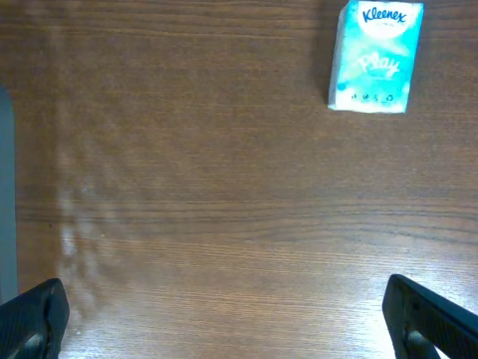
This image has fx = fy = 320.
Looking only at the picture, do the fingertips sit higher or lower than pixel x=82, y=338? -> higher
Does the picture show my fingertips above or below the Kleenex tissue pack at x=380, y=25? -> below
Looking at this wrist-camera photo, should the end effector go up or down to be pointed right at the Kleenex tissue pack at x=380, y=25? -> up
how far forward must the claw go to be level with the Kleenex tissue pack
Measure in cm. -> 18.0
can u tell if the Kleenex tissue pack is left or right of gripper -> right
